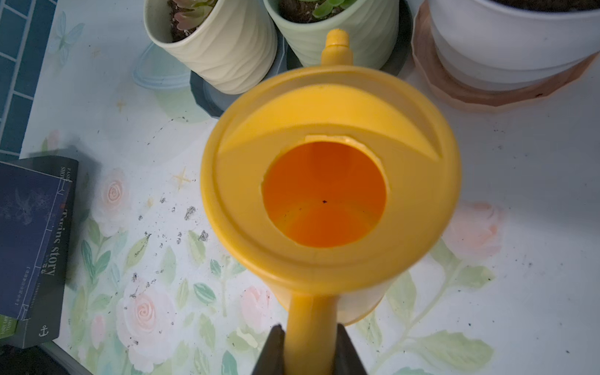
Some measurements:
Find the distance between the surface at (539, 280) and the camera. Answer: 18.9 cm
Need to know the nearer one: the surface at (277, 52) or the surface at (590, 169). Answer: The surface at (590, 169)
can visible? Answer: Yes
